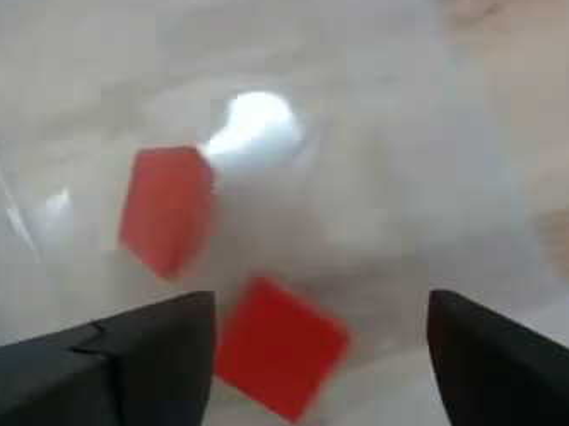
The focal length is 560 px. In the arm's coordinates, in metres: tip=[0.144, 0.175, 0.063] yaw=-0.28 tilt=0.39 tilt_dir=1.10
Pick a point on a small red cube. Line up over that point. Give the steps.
Small red cube: at (282, 341)
Where the gripper would land: (296, 296)
Error right in the picture ≈ -0.004 m
Error up in the picture ≈ -0.013 m
Picture right, in the arm's axes = (cos(yaw), sin(yaw)) = (cos(-0.28), sin(-0.28)) = (0.961, -0.276)
Picture up, in the arm's axes = (-sin(yaw), cos(yaw)) = (0.276, 0.961)
Move = error right × picture right + error up × picture up = -0.004 × (0.961, -0.276) + (-0.013) × (0.276, 0.961) = (-0.007, -0.011) m
New position = tip + move = (0.144, 0.175) + (-0.007, -0.011) = (0.137, 0.164) m
Length of the move = √((-0.007)² + (-0.011)²) = 0.013 m
Lined up before the move (within 0.02 m)? 0.013 < 0.02, so yes
